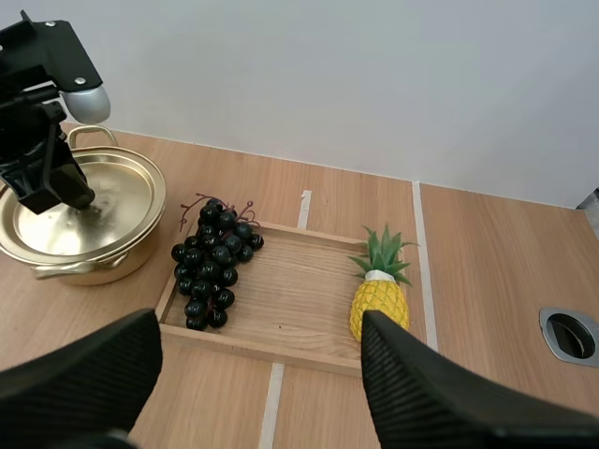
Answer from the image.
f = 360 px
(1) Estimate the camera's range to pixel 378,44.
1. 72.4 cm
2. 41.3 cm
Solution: 2
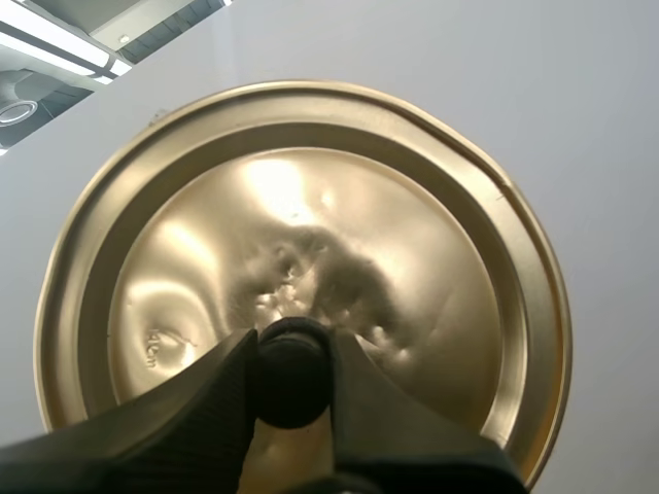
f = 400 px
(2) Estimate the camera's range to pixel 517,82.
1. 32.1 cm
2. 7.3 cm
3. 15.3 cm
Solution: 1
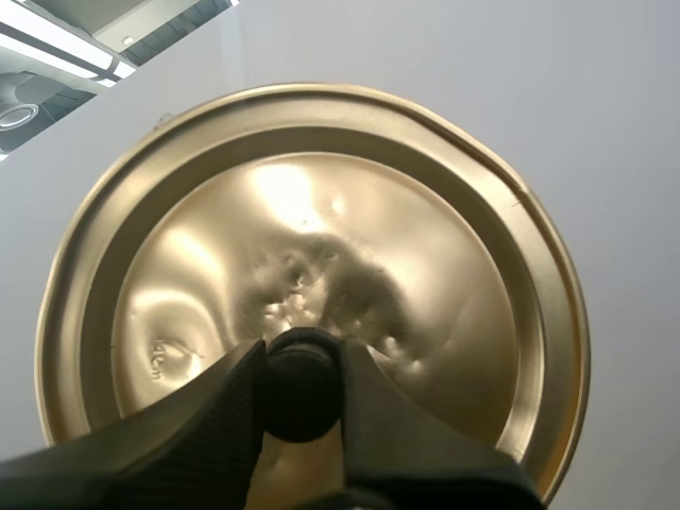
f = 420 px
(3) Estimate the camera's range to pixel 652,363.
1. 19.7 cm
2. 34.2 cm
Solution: 2
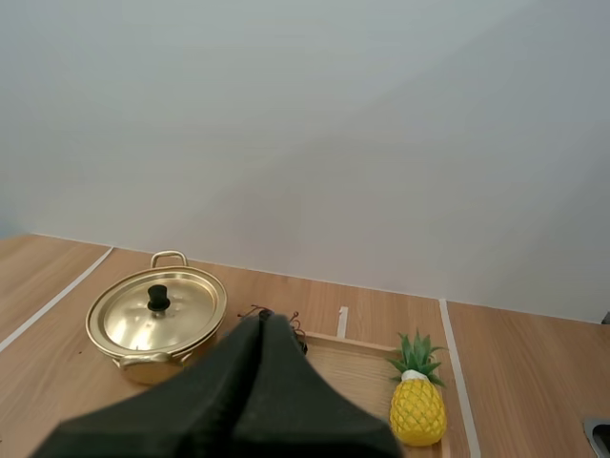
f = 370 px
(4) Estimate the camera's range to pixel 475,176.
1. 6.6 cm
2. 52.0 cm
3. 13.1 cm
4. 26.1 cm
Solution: 2
